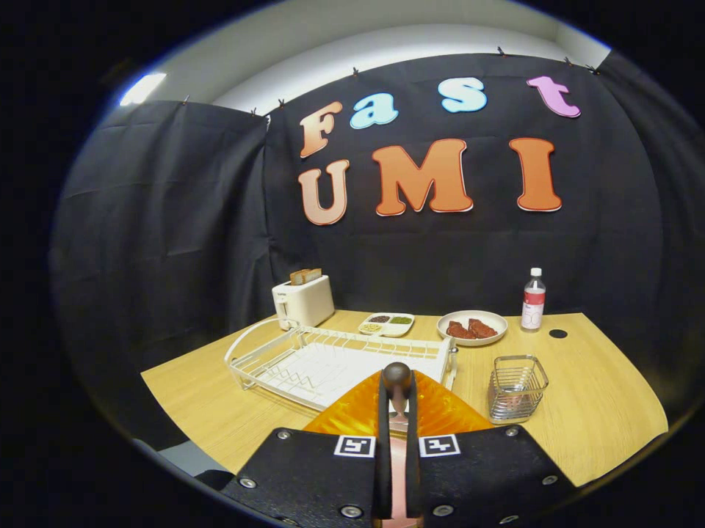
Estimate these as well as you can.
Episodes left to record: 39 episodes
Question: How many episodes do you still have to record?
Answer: I still have 39 episodes to record.

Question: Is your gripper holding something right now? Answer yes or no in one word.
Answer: Yes

Question: What depth would a depth sensor at the camera report for the bottle at x=533, y=299? (Unit: cm) Roughly is fine.
Answer: approximately 46 cm

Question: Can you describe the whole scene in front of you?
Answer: I see a light wooden table with a white toaster, a white dish rack, a divided tray, a plate of dark reddish-brown food, a bottle and a wire basket on it. Black curtains hang behind the table, with colourful letters spelling "Fast UMI" on them. My gripper is in the foreground at the bottom of the view.

Question: Which of the spot at x=353, y=414 and the toaster at x=302, y=301 is the camera farther from?
Answer: the toaster

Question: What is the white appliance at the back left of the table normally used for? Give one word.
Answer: Toasting

